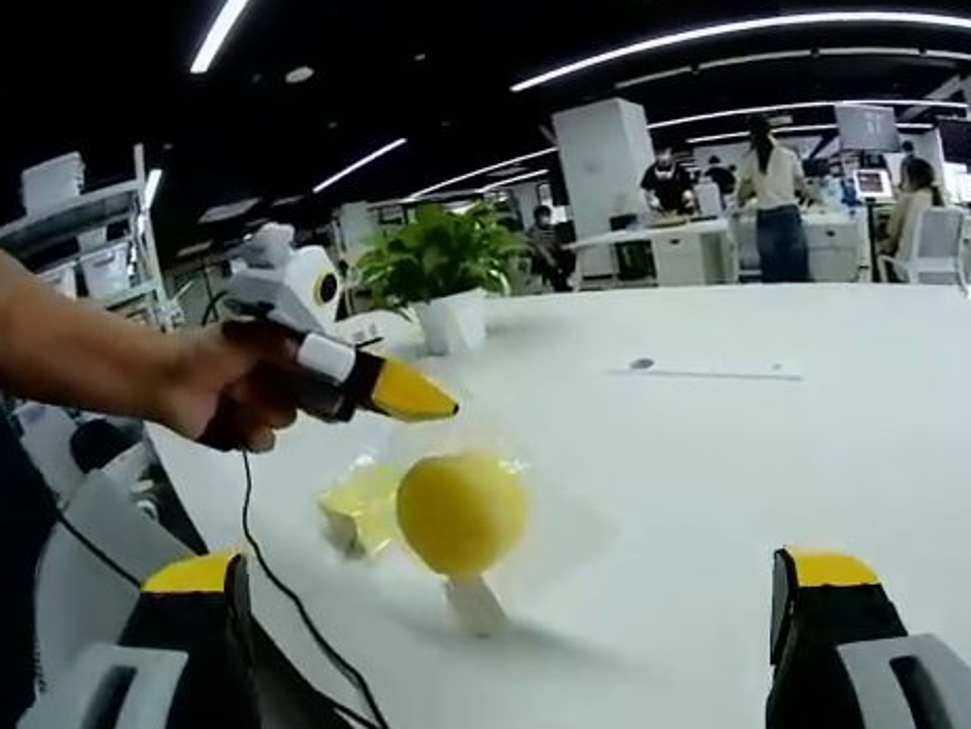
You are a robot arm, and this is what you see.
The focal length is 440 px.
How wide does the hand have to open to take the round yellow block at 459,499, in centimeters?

7.0cm

